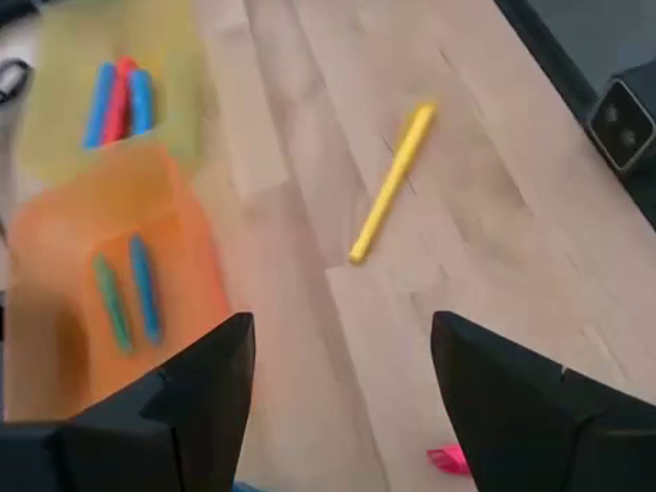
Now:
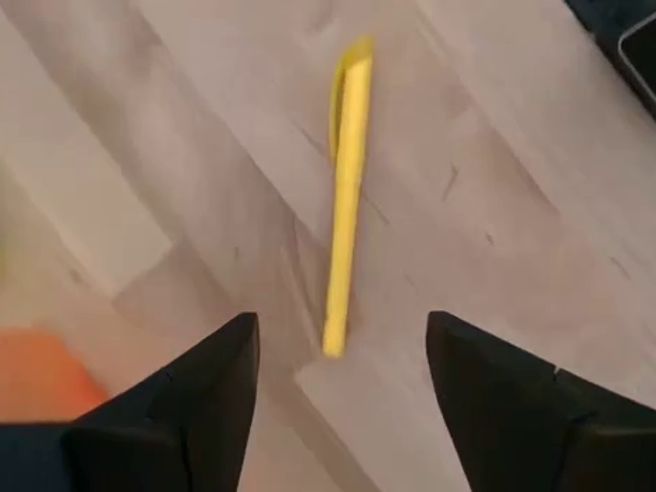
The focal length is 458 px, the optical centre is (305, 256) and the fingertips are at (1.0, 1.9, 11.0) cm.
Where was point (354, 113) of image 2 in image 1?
[415, 132]
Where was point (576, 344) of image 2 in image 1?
[528, 308]
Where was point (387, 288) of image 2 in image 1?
[403, 234]
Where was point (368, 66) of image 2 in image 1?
[431, 111]
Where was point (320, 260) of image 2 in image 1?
[368, 206]
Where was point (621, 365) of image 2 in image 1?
[558, 333]
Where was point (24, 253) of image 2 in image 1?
[211, 166]
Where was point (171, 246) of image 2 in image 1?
[287, 179]
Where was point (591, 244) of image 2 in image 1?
[553, 242]
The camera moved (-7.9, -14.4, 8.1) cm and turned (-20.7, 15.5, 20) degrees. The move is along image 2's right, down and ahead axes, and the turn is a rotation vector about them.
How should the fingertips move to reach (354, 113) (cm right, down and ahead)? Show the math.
In image 1: (415, 132)
Lens distortion: small
Without the rotation = (415, 132) rotated by (20.7, -15.5, -20) degrees = (209, -83)
Shift in y = -83 - 113 = -196 px
Pixels from centre = -83 - 256 = -339 px
Depth = (focal length * move down - pixels from centre * move ahead) / shift = (458 * (-14.4) - (-339) * 8.1) / (-196) = (-6595.2 - (-2745.9)) / (-196) = -3849.3 / (-196) = 19.6 cm
Right of the camera = (x - centre x) * depth / focal length = (354 - 305) * 19.6 / 458 = 2.1 cm
Down from the camera = (y - centre y) * depth / focal length = (113 - 256) * 19.6 / 458 = -6.1 cm
From the fingertips = (right, down, depth) - fingertips = (2.1, -6.1, 19.6) - (1.0, 1.9, 11.0) = (1.1, -8.0, 8.6) cm
Would closing now pinch that exact spot? no
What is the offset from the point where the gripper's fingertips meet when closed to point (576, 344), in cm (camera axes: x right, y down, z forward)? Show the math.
In image 1: (528, 308)
Lens distortion: small
Without the rotation = (528, 308) rotated by (20.7, -15.5, -20) degrees = (373, 88)
Shift in y = 88 - 344 = -256 px
Pixels from centre = 88 - 256 = -168 px
Depth = (focal length * move down - pixels from centre * move ahead) / shift = (458 * (-14.4) - (-168) * 8.1) / (-256) = (-6595.2 - (-1360.8)) / (-256) = -5234.4 / (-256) = 20.4 cm
Right of the camera = (x - centre x) * depth / focal length = (576 - 305) * 20.4 / 458 = 12.1 cm
Down from the camera = (y - centre y) * depth / focal length = (344 - 256) * 20.4 / 458 = 3.9 cm
From the fingertips = (right, down, depth) - fingertips = (12.1, 3.9, 20.4) - (1.0, 1.9, 11.0) = (11.1, 2.0, 9.4) cm
Would closing now pinch that exact spot? no
